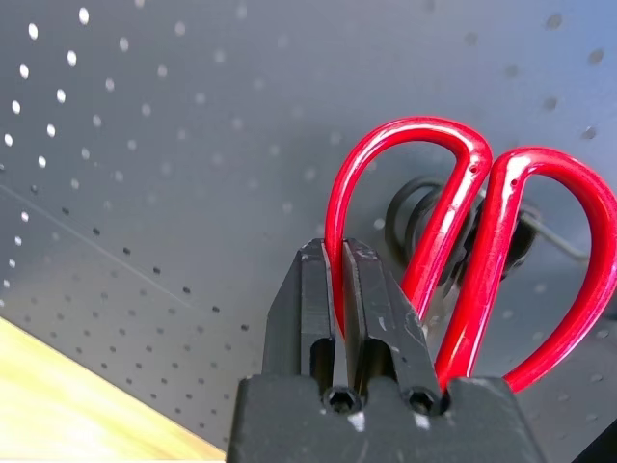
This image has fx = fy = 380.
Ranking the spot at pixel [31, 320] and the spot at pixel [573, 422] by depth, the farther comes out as the spot at pixel [31, 320].
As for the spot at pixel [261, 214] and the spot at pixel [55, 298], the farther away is the spot at pixel [55, 298].
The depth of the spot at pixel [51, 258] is 10.8 inches.
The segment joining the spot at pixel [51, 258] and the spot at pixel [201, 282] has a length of 4.5 inches.
